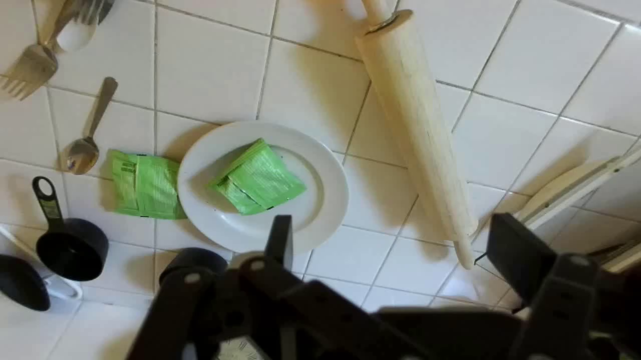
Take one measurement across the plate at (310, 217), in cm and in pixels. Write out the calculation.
Actual size ≈ 20.7 cm
Opposite edges: (177, 184), (347, 189)
Apparent size = sqrt((347 - 177)^2 + (189 - 184)^2) = 170 px
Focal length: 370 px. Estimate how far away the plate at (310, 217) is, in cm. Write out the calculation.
Depth = focal length * actual size / apparent size = 370 * 20.7 / 170 = 45.1 cm
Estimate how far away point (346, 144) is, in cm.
43.8
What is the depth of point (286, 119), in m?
0.420
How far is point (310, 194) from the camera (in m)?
0.468
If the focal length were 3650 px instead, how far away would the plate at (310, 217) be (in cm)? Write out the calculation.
Depth = focal length * actual size / apparent size = 3650 * 20.7 / 170 = 444.4 cm
